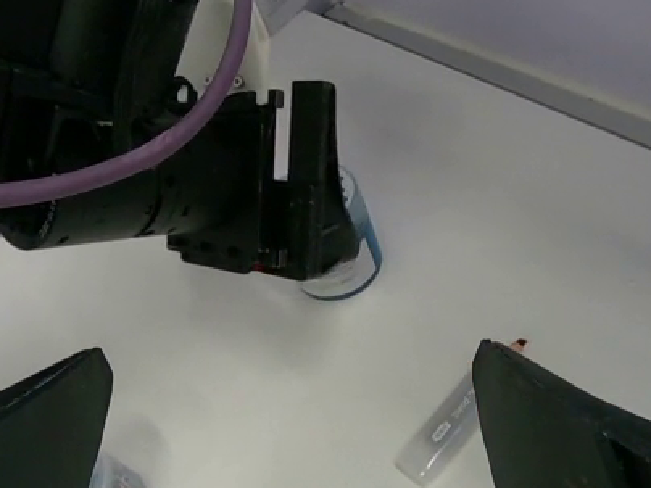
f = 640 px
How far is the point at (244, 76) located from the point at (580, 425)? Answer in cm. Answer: ~24.8 centimeters
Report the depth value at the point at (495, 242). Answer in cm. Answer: 43.4 centimeters, roughly.
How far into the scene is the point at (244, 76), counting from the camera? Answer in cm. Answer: It's about 30.5 centimeters away.
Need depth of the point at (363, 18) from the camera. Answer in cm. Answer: It's 68.3 centimeters away.
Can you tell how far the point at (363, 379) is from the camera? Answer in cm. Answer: The point at (363, 379) sits about 39.3 centimeters away.
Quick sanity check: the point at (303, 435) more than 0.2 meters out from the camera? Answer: Yes.
